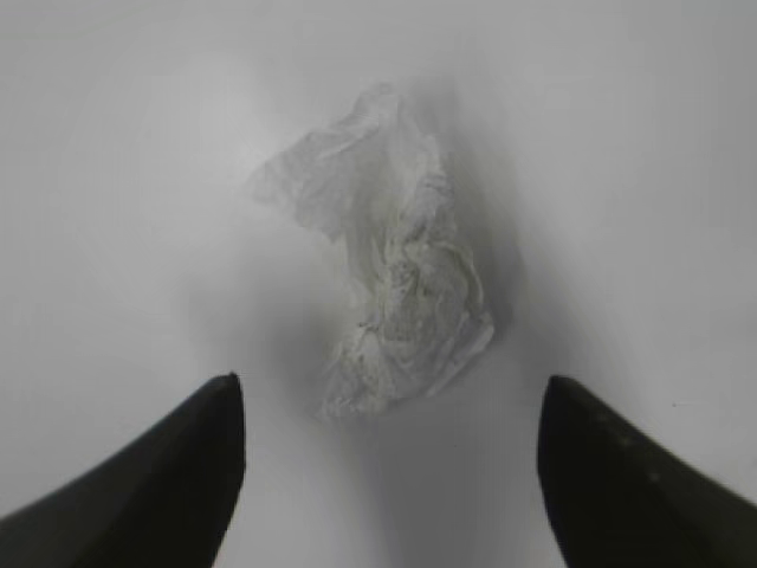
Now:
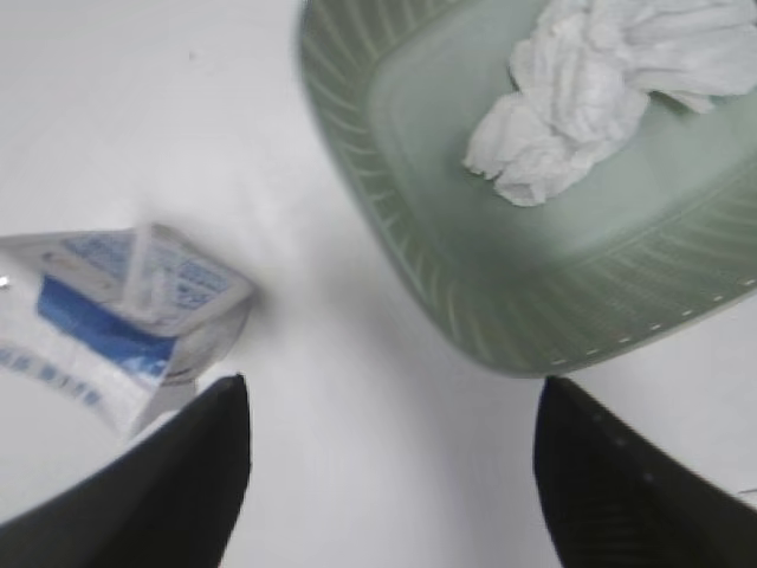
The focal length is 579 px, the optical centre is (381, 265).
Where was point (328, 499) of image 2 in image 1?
[256, 169]
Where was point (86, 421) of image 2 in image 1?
out of view
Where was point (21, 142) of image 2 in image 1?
out of view
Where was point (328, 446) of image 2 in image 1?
[257, 88]
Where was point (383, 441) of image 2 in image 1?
[339, 86]
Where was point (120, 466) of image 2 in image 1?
on the gripper
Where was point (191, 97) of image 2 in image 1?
out of view
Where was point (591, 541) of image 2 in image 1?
on the gripper
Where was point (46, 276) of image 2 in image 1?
out of view
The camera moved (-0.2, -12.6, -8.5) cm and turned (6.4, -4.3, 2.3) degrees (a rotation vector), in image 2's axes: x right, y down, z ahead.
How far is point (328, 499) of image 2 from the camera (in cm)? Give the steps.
In image 1: (256, 169)
Lens distortion: small
Corrected for the turn = (256, 169) rotated by (-6.4, 4.3, -2.3) degrees = (300, 239)
Disparity in y = 239 - 499 = -260 px
Pixels from centre = 239 - 265 = -26 px
Depth = (focal length * move down - pixels from centre * move ahead) / disparity = (579 * (-12.6) - (-26) * (-8.5)) / (-260) = (-7295.4 - 221) / (-260) = -7516.4 / (-260) = 28.9 cm
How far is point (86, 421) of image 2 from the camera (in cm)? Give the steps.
In image 1: out of view, so can't triangulate
Depth ~ 28.6 cm
